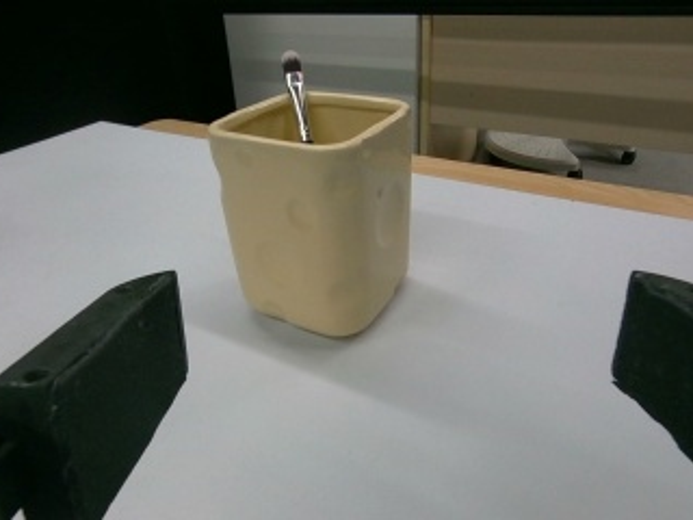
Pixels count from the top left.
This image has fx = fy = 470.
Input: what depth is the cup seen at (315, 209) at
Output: The cup seen at (315, 209) sits about 20.3 cm away.
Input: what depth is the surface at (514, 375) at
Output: The surface at (514, 375) sits about 22.3 cm away.
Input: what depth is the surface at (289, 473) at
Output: The surface at (289, 473) sits about 18.8 cm away.
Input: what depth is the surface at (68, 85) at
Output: The surface at (68, 85) sits about 130.8 cm away.
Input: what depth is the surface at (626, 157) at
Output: The surface at (626, 157) sits about 193.2 cm away.
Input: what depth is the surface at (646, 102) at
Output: The surface at (646, 102) sits about 118.8 cm away.
